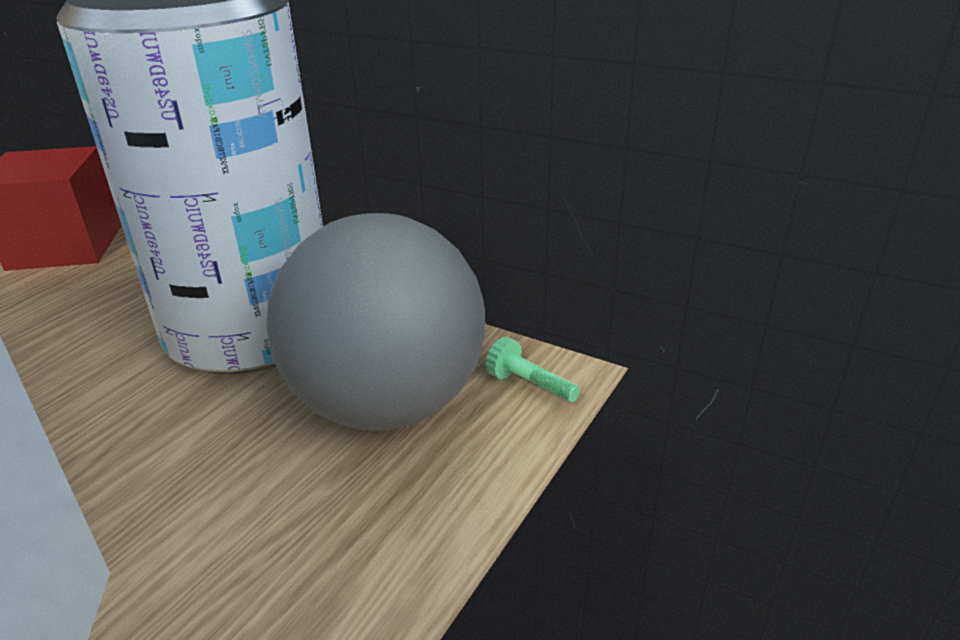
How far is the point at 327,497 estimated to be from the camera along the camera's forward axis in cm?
21.1

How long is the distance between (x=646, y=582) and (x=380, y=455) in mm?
370

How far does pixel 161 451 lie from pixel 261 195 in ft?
0.283

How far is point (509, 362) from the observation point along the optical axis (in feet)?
0.818

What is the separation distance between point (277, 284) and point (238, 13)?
76mm

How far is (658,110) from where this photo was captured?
13.95 inches

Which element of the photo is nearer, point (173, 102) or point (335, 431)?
point (173, 102)

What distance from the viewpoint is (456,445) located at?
0.228m

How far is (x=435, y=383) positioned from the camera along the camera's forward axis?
206mm

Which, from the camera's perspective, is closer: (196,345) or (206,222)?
(206,222)

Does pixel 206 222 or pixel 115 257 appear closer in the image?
pixel 206 222

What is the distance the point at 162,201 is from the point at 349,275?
70 millimetres

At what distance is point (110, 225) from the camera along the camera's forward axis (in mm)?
353

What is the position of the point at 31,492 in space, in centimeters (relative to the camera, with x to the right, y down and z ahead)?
(-9.6, 3.7, 15.6)

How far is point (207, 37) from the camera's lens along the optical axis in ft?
0.655

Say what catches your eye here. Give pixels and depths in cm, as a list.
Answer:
- can [200,160]: 21.5 cm
- cube [55,209]: 31.8 cm

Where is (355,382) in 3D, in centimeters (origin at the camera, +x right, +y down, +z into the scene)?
(-3.4, 1.7, 19.8)

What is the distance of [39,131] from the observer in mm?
604
